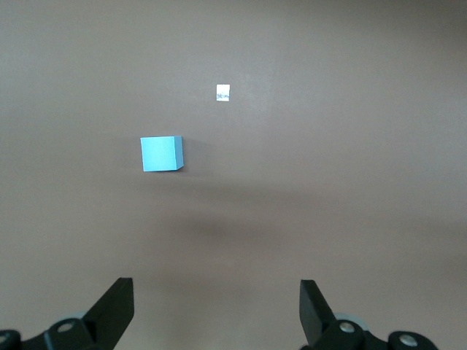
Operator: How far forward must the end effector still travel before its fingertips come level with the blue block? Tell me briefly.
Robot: Still 34.3 centimeters.
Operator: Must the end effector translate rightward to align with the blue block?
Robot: No.
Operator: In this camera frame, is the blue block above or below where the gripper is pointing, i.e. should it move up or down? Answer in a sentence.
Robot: The gripper should go up.
